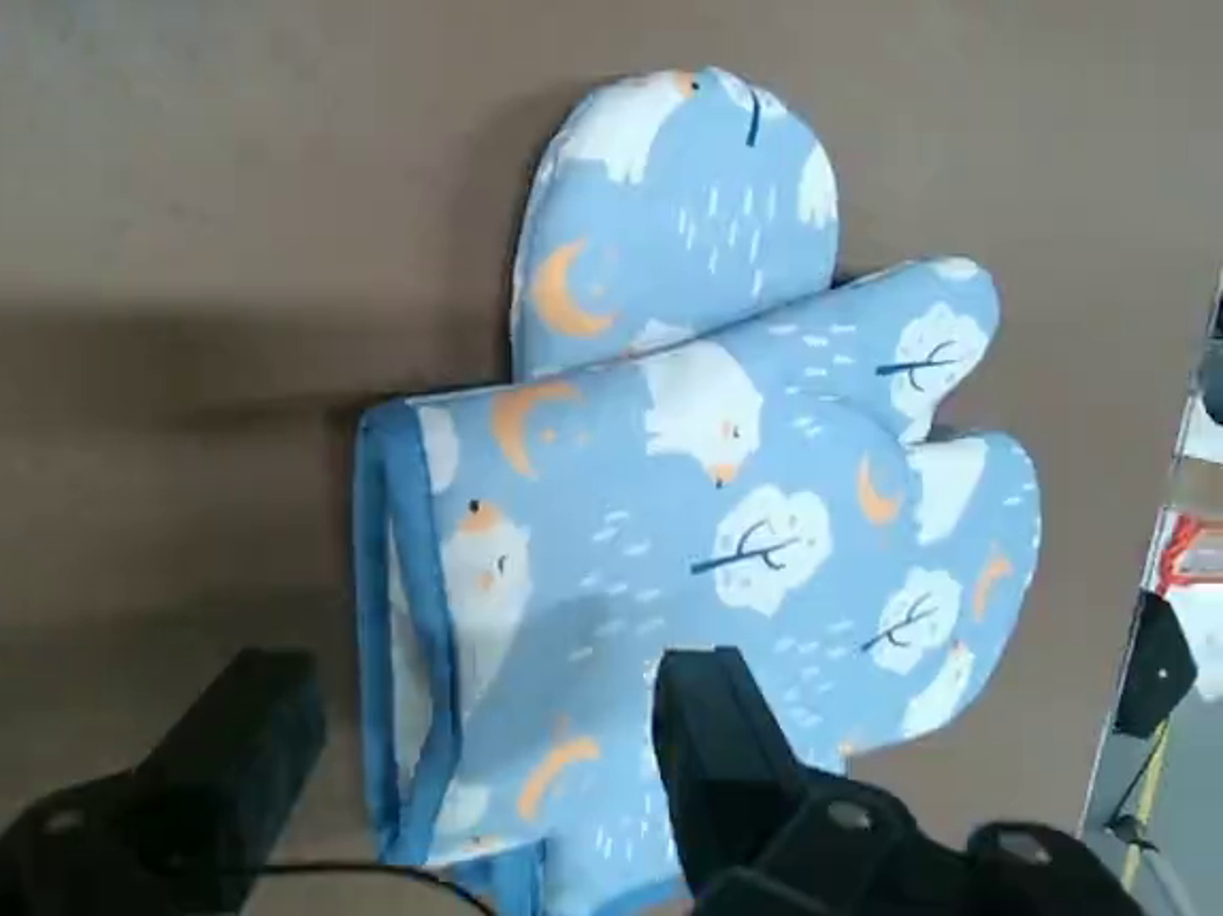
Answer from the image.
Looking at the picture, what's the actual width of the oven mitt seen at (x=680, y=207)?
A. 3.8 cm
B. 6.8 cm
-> B. 6.8 cm
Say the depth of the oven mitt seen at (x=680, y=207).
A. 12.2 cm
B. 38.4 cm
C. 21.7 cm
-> C. 21.7 cm
